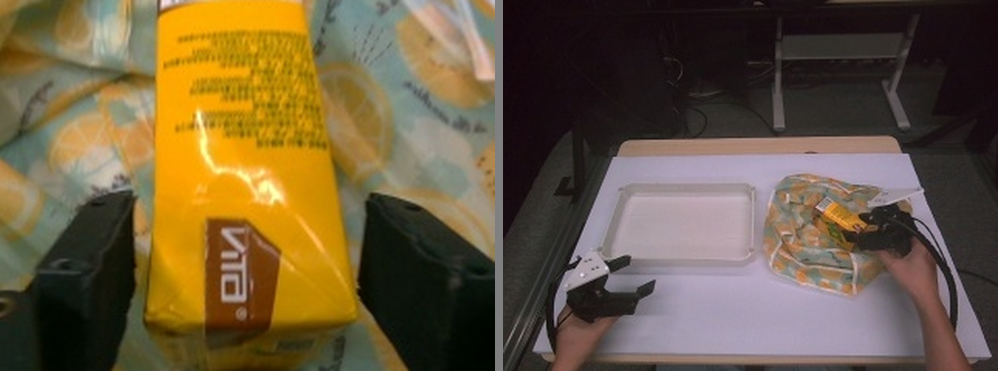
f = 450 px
1. what is distance of the yellow carton at (243, 160) to the camera
Report lengths in inches.
3.8
2. How far does the point at (272, 224) lie from the point of view of this shot? Report lengths in inches.
3.6
3. Measure the point at (232, 88) to the yellow carton at (243, 160), straight line. Report lengths in inches.
0.8
4. distance from camera to the point at (181, 185)? Report lengths in inches.
3.7
5. From the camera, how far is the point at (232, 88)? Report lengths in inches.
4.1
6. From the viewpoint of this shot, is the point at (402, 69) under 10 in away? Yes or no?
yes
